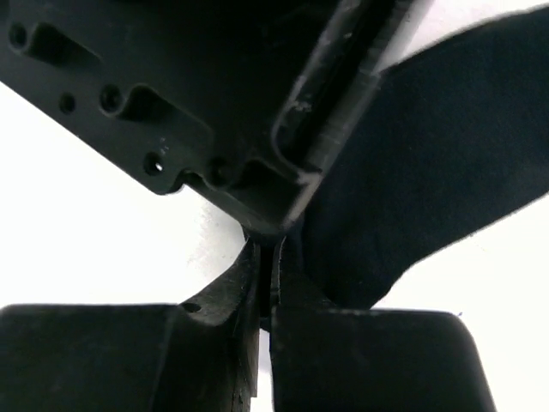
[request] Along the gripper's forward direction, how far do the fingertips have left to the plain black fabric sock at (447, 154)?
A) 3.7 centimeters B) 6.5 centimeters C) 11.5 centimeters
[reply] A) 3.7 centimeters
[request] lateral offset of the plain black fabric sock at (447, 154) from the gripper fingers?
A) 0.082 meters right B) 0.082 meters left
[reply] A) 0.082 meters right
